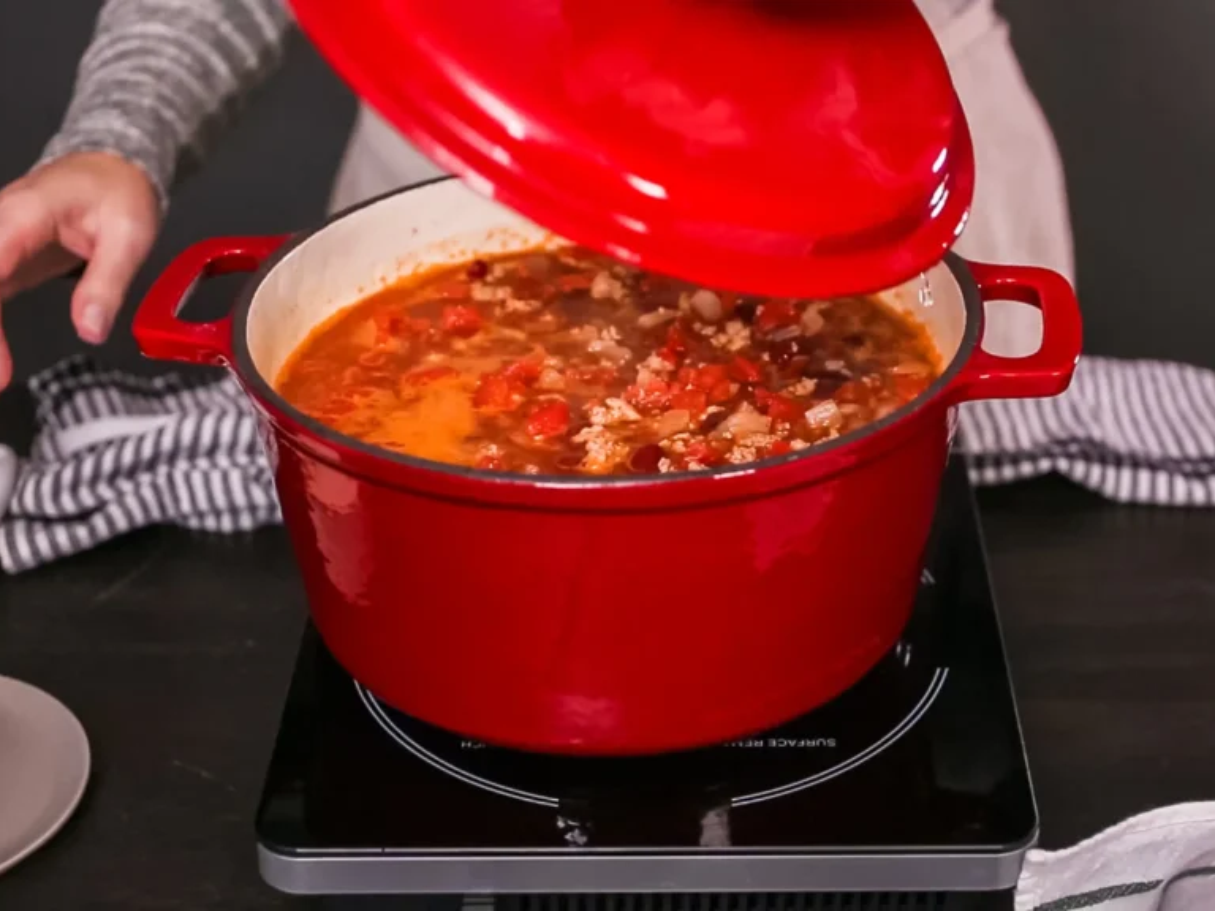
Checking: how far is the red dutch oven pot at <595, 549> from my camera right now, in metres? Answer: 0.768 m.
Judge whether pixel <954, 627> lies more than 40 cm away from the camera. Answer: Yes.
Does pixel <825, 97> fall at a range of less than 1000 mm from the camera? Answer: Yes.
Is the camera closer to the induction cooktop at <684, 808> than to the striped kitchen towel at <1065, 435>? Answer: Yes.
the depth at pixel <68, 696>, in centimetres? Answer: 95.6 cm.
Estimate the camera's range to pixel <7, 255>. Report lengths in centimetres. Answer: 94.9 cm.
